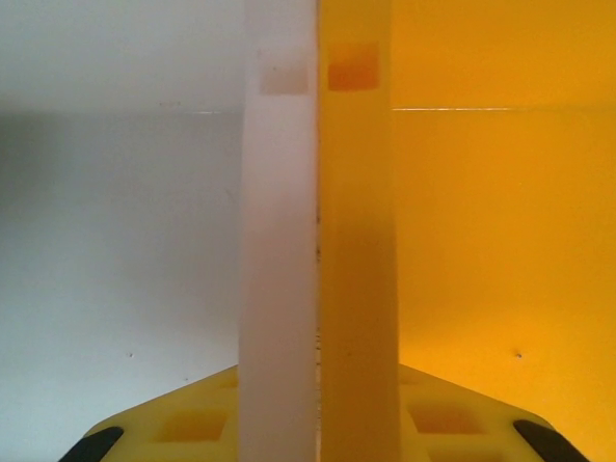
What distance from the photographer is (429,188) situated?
0.135 meters

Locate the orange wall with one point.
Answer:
(355, 251)

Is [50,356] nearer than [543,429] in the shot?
No

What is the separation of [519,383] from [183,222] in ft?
0.403

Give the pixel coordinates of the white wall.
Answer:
[279,251]

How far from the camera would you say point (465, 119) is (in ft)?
0.451

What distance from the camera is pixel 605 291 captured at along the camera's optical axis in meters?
0.132

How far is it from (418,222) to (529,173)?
0.042m

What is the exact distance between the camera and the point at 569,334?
132mm

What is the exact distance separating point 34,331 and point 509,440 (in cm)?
14.1

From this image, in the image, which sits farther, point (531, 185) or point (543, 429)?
point (531, 185)

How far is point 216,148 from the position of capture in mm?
136

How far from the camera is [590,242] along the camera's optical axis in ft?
0.438

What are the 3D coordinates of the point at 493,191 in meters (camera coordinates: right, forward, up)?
(0.062, 0.135, 0.013)

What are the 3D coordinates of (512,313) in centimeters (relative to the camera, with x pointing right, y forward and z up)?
(6.8, 13.3, -2.7)

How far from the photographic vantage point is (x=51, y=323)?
0.437ft

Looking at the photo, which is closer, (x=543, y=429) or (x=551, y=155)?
(x=543, y=429)

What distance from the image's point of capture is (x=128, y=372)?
132mm

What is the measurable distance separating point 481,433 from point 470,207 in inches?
3.47
